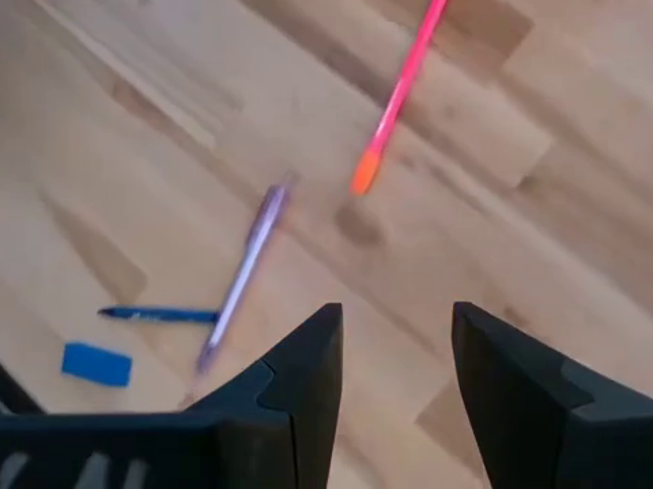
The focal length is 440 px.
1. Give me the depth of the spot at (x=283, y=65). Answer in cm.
27.7
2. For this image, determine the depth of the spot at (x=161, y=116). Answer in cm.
30.3
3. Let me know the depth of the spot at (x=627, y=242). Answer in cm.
22.4
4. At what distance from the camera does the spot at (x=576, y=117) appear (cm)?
23.0
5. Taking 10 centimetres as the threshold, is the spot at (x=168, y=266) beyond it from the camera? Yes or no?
Yes
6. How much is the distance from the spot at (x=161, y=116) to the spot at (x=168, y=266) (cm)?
10.1
